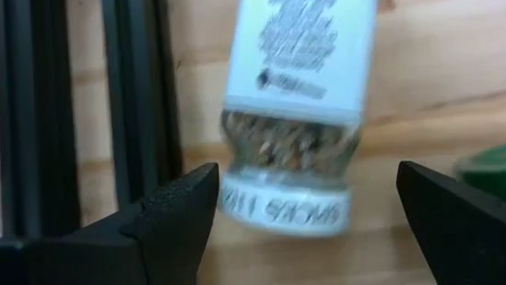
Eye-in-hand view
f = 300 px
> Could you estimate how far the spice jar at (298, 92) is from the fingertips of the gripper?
It's 0.041 m.
